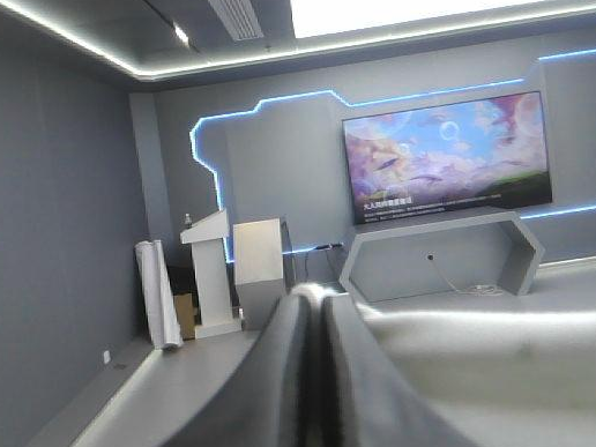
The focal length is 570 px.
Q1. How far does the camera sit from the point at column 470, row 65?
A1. 259 cm

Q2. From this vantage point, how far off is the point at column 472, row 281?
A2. 276 cm

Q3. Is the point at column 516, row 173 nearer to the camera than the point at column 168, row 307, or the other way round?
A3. The point at column 516, row 173

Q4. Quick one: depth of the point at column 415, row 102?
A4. 261 cm

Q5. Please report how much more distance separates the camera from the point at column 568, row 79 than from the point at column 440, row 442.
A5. 251 cm

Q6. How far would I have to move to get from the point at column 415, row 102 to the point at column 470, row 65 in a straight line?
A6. 31 cm

